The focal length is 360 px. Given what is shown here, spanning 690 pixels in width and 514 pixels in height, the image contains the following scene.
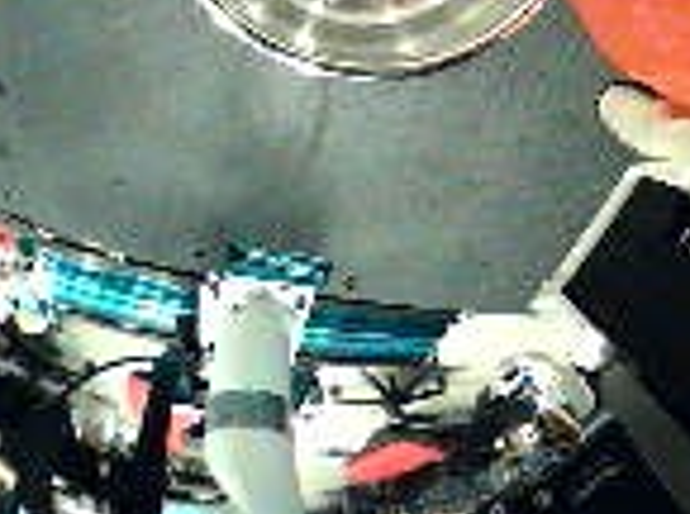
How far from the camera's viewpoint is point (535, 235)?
12.48 inches

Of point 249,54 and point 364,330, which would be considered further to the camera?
point 364,330

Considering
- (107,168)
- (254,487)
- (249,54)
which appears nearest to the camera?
(249,54)

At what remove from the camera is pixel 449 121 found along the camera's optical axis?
0.245 m

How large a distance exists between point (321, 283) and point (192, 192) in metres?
0.135

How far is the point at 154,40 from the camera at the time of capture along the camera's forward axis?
0.679 ft

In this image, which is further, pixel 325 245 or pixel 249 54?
pixel 325 245

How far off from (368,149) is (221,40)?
126 mm

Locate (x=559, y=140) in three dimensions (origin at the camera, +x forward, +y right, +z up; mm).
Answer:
(254, 172, 91)

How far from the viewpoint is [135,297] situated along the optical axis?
1.625 feet

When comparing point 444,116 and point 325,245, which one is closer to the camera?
point 444,116

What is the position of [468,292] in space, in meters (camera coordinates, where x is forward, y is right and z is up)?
(0.362, 0.123, -0.039)

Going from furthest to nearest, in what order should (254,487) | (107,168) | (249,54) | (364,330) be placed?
(364,330) → (254,487) → (107,168) → (249,54)

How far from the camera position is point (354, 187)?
28.0 cm

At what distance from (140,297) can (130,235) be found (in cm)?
22.8

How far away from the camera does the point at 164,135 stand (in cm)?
25.0

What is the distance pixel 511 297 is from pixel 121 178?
1.249 ft

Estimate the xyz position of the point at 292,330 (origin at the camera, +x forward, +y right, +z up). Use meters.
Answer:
(0.499, -0.070, -0.097)

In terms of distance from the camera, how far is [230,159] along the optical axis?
10.36 inches

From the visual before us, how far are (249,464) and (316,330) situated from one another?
0.788 feet

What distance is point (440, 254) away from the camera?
1.071 ft

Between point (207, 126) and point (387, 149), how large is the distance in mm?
130

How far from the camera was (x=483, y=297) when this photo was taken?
0.368 m
